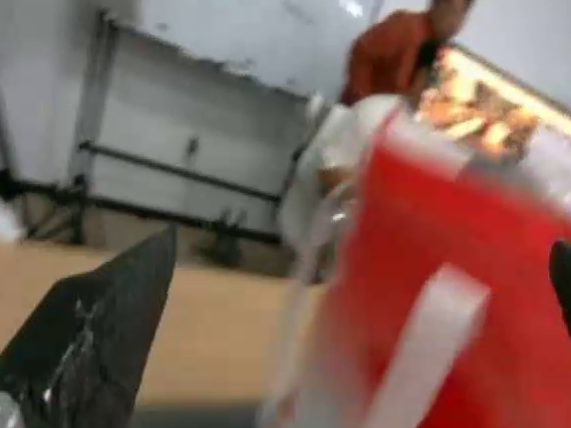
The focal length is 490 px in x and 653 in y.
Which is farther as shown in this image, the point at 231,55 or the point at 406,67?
the point at 231,55

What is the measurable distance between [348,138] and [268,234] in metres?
1.596

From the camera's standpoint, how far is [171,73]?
9.674 feet

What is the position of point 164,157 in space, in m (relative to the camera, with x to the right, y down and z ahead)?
(-0.733, -0.253, 3.086)

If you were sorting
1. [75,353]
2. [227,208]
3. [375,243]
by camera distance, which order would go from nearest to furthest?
[75,353] < [375,243] < [227,208]

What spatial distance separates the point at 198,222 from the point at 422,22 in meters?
1.721

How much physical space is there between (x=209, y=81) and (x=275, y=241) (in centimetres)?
102.5

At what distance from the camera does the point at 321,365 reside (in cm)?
31.1

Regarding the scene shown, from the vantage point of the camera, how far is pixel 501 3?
3701 millimetres

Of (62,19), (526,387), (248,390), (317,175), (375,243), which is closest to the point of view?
(526,387)

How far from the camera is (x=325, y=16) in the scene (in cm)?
312.3

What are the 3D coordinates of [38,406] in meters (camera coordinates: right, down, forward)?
(-0.038, 0.023, 0.077)

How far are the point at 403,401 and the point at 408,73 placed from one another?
223.7 cm

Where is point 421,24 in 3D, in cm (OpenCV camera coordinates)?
(66.3, -68.9, 236.4)

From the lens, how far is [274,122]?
132.99 inches

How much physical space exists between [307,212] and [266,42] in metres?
1.161

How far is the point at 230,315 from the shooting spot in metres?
0.665

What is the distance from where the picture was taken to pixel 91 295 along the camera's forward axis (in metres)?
0.097

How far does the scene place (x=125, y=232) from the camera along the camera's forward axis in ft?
9.373

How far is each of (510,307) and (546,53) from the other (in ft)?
15.053

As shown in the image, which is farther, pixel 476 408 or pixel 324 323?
pixel 324 323

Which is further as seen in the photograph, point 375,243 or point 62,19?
point 62,19

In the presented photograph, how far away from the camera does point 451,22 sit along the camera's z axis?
2.327 m
